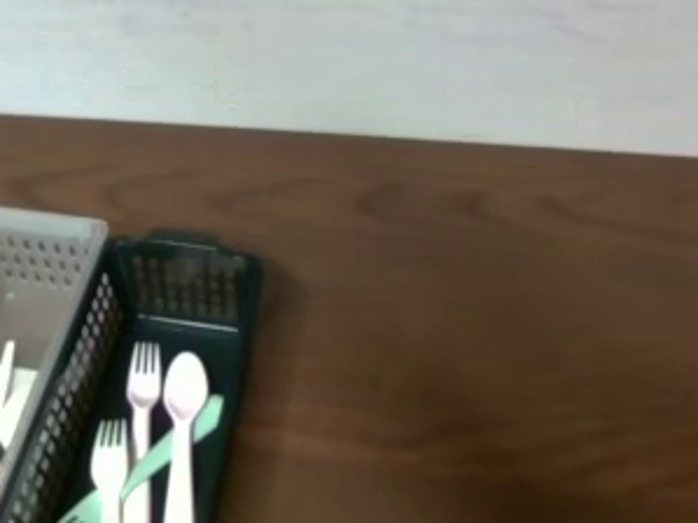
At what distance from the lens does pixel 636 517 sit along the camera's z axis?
545 millimetres

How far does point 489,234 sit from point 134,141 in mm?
358

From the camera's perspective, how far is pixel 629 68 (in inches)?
27.81

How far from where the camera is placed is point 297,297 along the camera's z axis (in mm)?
643

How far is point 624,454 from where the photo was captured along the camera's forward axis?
574 mm

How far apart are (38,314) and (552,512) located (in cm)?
42.5

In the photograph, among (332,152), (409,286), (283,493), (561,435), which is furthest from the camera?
(332,152)

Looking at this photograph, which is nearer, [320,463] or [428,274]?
[320,463]

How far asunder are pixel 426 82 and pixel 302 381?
307 millimetres

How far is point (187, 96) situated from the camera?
747 millimetres

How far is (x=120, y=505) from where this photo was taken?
0.50 metres

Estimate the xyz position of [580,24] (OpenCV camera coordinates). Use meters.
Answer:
(0.187, -0.195, 0.673)

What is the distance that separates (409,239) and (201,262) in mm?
210

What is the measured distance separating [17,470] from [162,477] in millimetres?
109

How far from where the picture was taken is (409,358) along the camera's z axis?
61.3 cm

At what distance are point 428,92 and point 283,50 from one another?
140 mm

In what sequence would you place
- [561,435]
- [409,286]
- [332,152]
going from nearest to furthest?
1. [561,435]
2. [409,286]
3. [332,152]

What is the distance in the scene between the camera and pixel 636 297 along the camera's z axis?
666 millimetres

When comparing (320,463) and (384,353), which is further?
(384,353)

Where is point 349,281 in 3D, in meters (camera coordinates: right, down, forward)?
(-0.002, 0.018, 0.658)

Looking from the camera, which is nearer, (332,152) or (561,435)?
(561,435)

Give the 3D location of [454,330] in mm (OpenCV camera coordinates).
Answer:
(82, 57, 633)

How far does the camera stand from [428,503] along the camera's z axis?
1.763 feet
